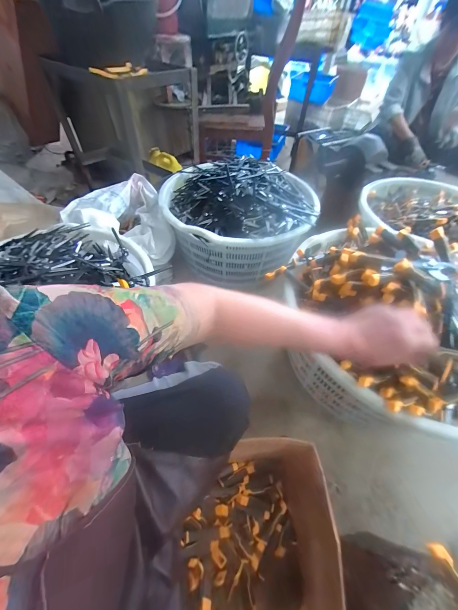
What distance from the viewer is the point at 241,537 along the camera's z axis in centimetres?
53.3

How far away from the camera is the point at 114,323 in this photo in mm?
204

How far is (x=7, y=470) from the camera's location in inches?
5.96

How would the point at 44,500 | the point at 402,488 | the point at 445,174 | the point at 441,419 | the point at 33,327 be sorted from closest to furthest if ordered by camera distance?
the point at 33,327 < the point at 44,500 < the point at 441,419 < the point at 402,488 < the point at 445,174

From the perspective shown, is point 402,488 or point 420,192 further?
point 420,192

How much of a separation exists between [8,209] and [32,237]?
70.3 centimetres

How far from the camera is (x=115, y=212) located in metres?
0.927

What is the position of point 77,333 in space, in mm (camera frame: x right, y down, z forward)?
(-111, 21, 176)

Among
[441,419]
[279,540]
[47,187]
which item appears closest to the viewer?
[441,419]

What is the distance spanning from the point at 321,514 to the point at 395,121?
72.47 inches

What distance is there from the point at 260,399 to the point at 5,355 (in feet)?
2.327

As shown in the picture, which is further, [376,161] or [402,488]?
[376,161]

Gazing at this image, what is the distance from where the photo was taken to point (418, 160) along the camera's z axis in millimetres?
1295

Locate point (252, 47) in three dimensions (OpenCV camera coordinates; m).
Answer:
(0.180, -1.938, 1.824)

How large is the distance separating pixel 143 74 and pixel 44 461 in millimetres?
1188

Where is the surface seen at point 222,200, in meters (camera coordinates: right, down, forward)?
(-0.024, -0.373, 0.862)

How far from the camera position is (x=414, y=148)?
1.280m

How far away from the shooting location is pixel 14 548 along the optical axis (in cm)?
16.8

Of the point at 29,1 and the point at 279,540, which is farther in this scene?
the point at 29,1

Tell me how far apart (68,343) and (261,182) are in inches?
36.66

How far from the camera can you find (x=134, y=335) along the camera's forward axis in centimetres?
21.9

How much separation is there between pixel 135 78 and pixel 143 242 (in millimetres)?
568

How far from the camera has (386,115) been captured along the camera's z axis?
136.7cm
